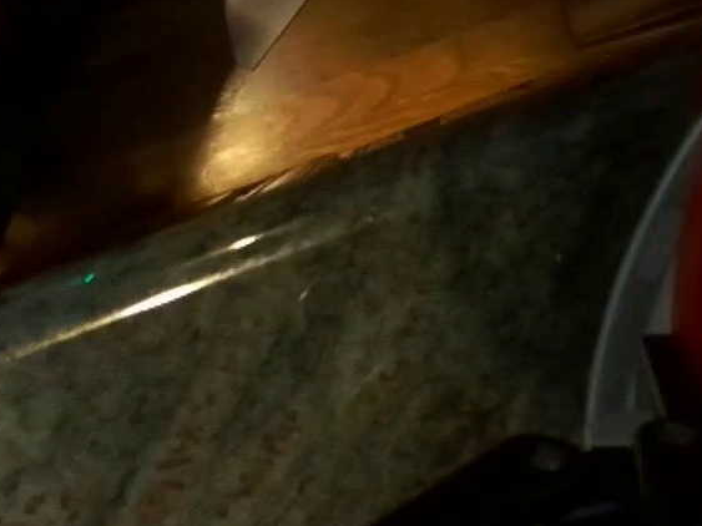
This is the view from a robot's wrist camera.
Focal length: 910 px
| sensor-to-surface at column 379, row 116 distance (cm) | 117.4 |
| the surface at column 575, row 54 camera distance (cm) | 107.6 |
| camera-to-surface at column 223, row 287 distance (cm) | 27.0 |
